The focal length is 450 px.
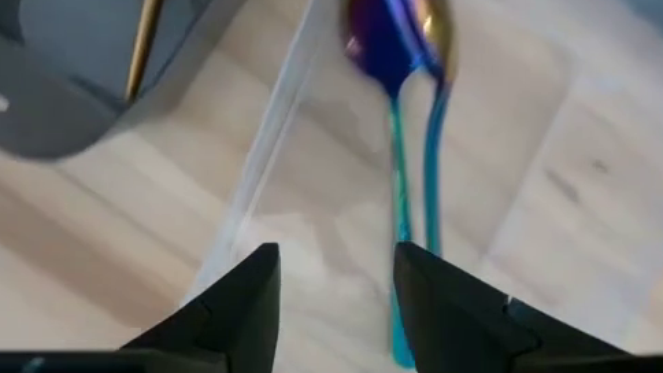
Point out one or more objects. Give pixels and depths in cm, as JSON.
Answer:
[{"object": "gold spoon", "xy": [151, 8], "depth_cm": 20.2}]

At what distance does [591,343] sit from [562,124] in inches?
7.59

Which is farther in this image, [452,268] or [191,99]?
[191,99]

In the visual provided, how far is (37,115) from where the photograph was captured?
0.21 metres

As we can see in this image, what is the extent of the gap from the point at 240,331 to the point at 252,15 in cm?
18.2

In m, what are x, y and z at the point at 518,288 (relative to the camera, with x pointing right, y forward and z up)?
(0.099, 0.242, -0.054)

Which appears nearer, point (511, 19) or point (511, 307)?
point (511, 307)

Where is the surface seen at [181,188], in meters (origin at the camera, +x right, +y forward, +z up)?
(-0.076, 0.219, -0.001)

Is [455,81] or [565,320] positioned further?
[565,320]

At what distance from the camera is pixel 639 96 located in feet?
0.76

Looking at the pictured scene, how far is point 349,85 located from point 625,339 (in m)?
0.20

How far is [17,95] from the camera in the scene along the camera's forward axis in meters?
0.20

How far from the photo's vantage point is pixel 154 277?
0.737 feet

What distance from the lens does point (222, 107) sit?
215 mm

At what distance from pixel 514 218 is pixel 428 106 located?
0.07 meters

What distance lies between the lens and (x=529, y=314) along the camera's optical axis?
71 mm

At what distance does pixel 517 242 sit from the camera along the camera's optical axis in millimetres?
238

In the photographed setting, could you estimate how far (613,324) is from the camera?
0.25 metres
